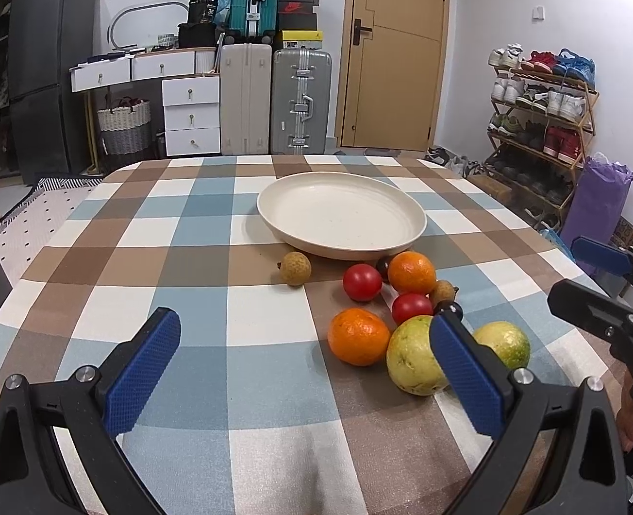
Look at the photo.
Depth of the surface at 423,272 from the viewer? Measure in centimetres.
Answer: About 28.1 centimetres.
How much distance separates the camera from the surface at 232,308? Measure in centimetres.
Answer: About 28.0 centimetres.
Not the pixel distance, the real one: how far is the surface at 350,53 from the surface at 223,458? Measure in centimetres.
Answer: About 275.3 centimetres.
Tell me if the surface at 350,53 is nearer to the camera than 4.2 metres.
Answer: Yes.
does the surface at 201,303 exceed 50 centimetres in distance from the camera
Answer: No.
